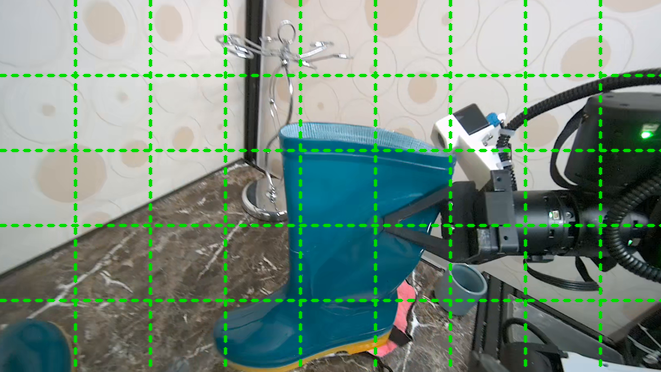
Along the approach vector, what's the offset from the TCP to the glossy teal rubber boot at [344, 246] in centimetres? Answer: 15.8 cm along the approach axis.
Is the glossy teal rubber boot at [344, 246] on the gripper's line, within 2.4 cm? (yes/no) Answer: No.
